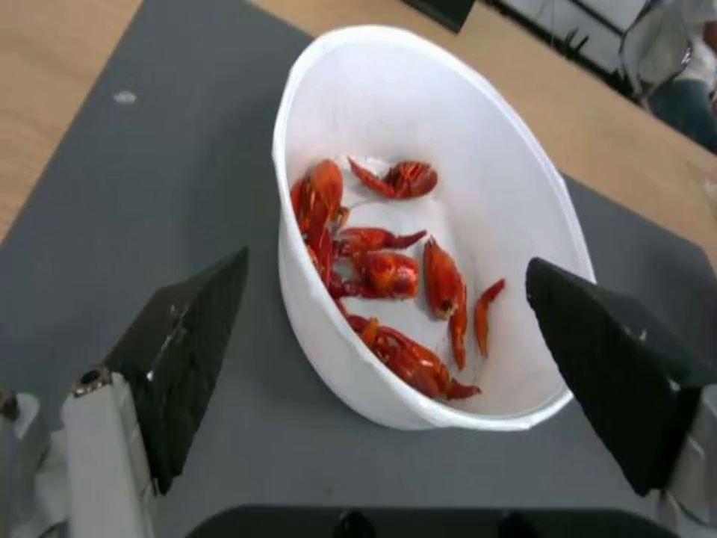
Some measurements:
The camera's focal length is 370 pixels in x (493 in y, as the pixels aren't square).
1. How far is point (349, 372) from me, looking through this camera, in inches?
7.9 inches
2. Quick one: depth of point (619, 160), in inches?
23.4 inches
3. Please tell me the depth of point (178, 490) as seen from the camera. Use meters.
0.202 meters
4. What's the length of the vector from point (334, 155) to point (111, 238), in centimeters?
17.2 centimeters
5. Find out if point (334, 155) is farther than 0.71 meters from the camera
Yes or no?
no
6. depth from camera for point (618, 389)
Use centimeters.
8.6 centimeters
